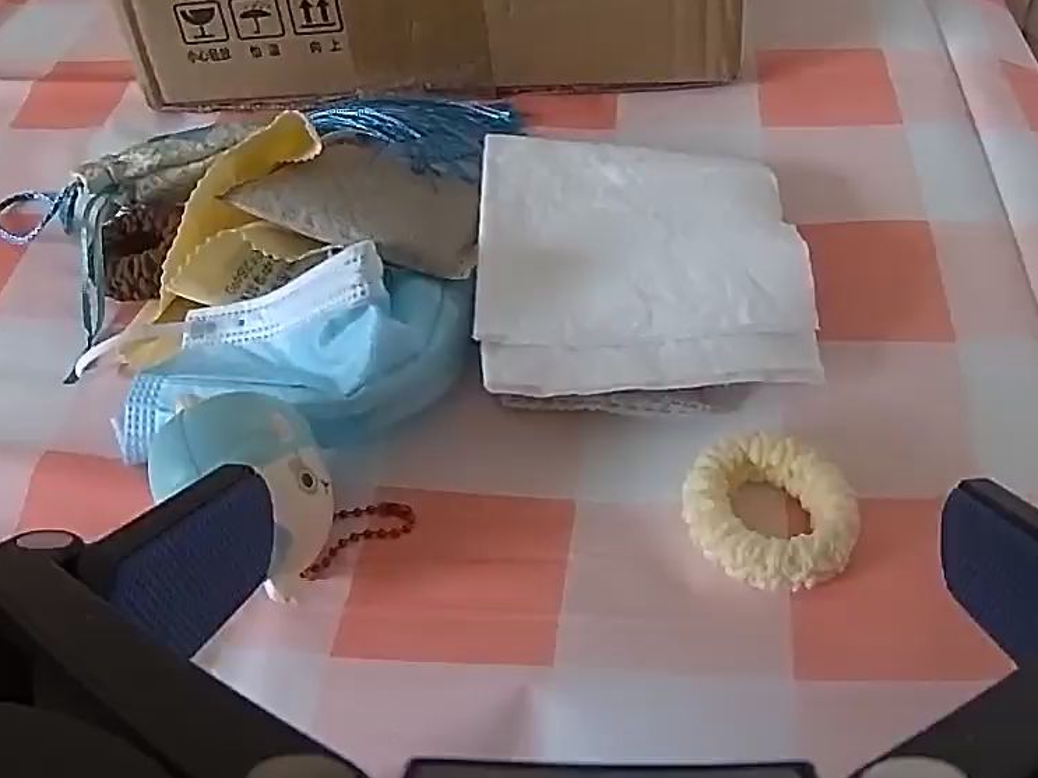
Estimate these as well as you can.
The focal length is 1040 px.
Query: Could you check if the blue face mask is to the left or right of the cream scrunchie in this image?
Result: left
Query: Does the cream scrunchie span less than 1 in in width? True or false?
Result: false
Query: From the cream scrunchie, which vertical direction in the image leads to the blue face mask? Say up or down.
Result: up
